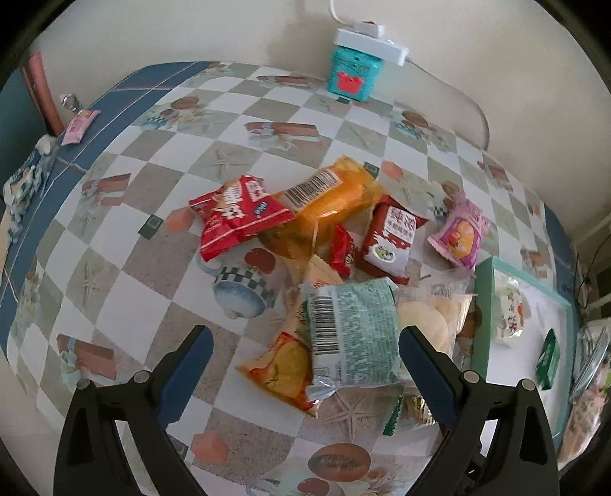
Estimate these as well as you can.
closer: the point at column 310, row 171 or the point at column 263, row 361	the point at column 263, row 361
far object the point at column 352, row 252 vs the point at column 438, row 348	the point at column 352, row 252
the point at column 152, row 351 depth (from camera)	0.153 metres
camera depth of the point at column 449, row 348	0.140 metres
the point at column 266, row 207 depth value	0.172 metres
